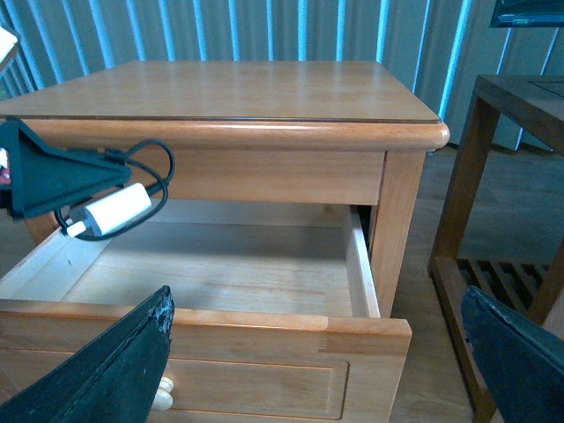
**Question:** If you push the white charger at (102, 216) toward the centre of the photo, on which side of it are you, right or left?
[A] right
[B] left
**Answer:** B

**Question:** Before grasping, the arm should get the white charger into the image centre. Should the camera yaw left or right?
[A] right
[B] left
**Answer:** B

